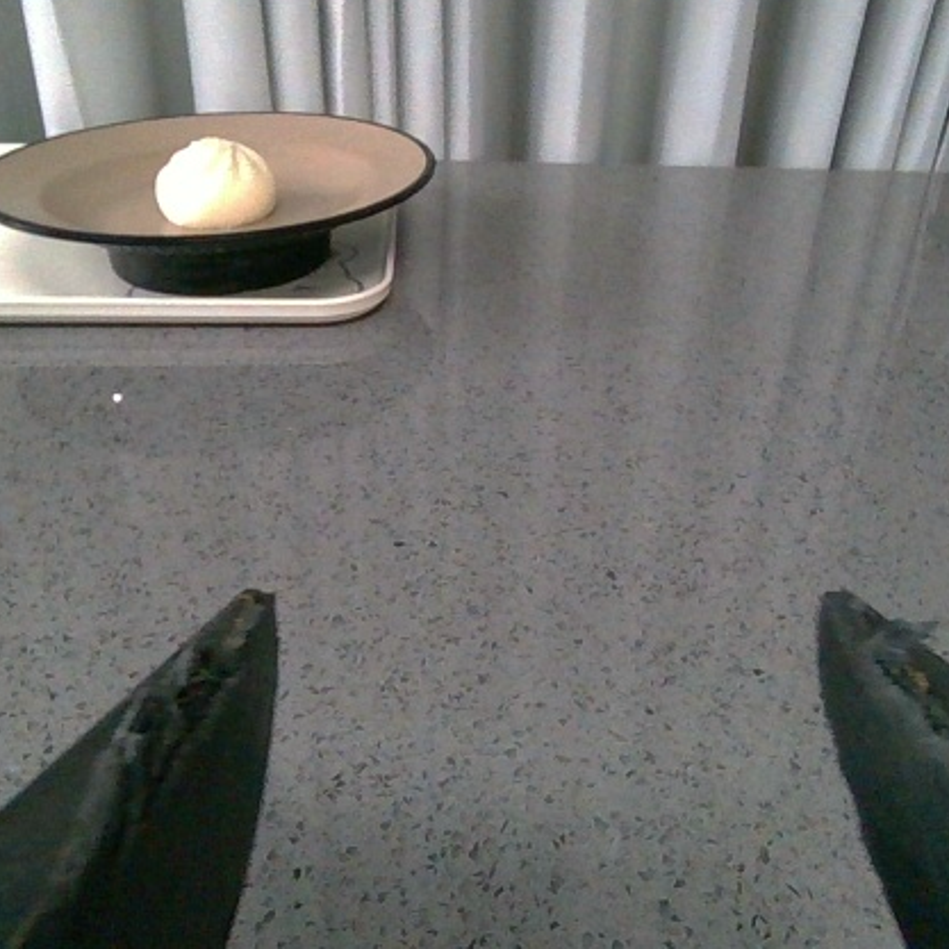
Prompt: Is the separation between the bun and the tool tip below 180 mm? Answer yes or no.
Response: no

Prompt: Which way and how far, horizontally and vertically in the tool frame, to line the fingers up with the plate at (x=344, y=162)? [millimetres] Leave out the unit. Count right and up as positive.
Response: (-72, -64)

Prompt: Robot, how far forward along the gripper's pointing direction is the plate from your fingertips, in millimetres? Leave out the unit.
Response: 438

